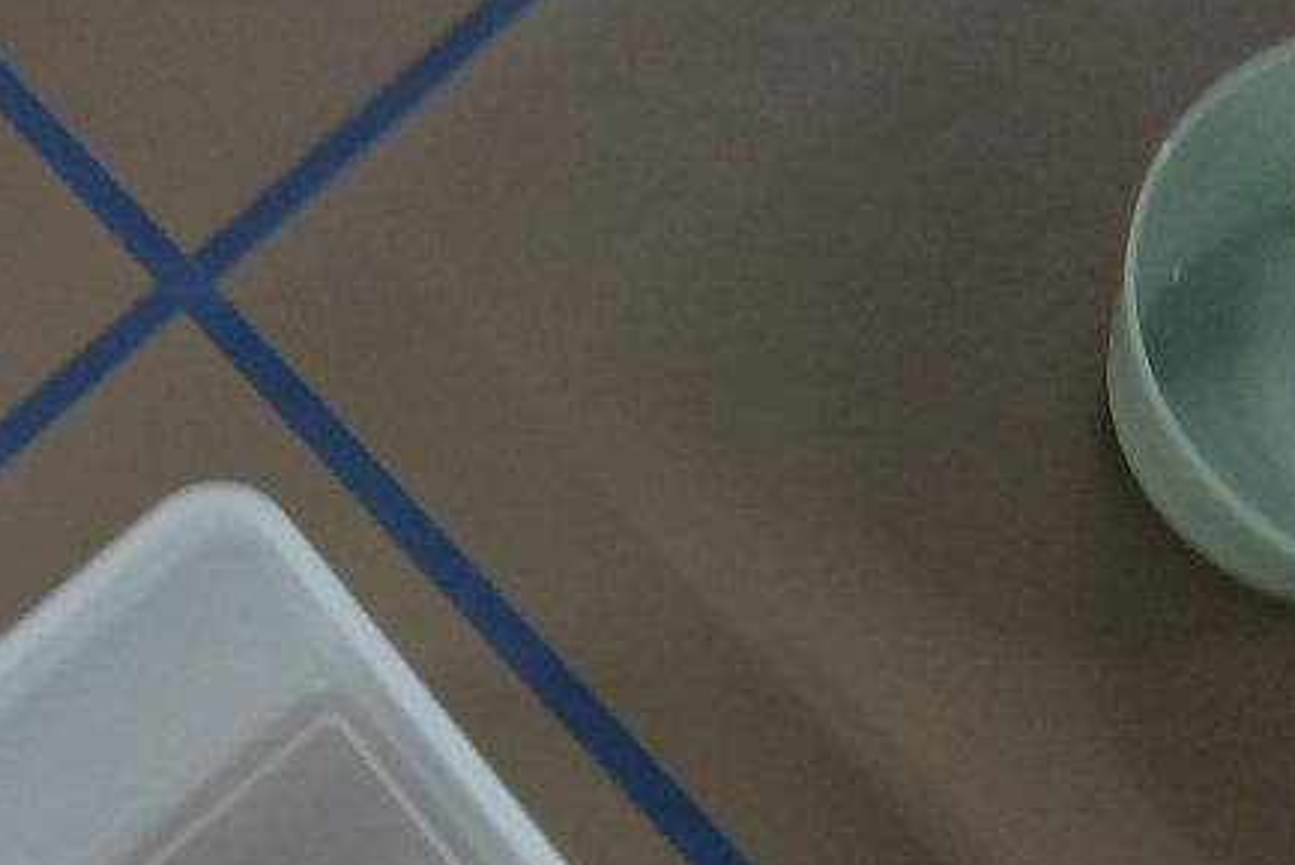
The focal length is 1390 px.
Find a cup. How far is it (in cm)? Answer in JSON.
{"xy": [1272, 306], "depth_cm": 31.7}
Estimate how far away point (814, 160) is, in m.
0.34
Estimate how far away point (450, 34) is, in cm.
35.7
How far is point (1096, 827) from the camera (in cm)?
29.5
